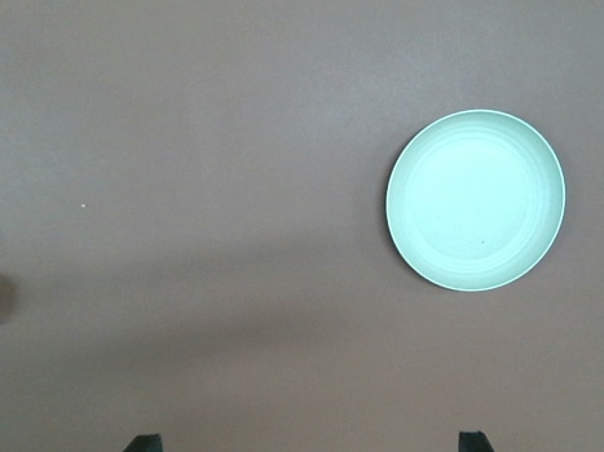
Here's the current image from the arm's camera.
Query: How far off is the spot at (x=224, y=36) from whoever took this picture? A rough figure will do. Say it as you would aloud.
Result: Sixty-one centimetres
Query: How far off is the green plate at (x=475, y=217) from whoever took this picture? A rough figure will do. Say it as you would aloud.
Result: Sixty-two centimetres
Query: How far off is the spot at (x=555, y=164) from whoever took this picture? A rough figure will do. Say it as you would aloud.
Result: Sixty centimetres
